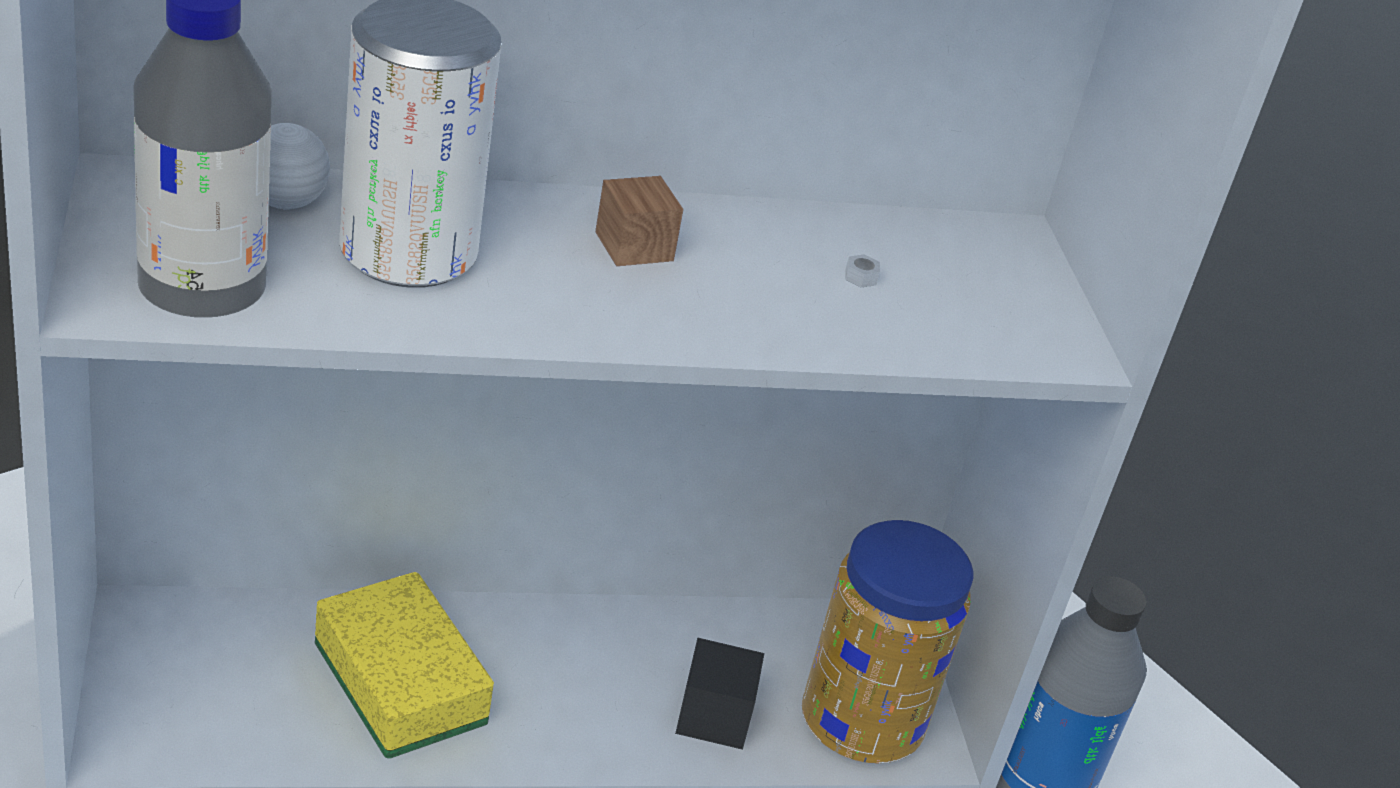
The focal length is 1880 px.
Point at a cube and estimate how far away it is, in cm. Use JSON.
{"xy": [720, 693], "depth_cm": 106.4}
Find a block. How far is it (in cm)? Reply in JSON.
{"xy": [638, 220], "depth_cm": 91.5}
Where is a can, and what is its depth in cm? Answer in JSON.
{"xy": [417, 139], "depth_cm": 83.2}
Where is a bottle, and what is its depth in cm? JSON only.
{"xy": [1082, 693], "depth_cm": 102.9}
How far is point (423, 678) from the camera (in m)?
1.044
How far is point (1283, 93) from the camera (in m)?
3.876
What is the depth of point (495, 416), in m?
1.070
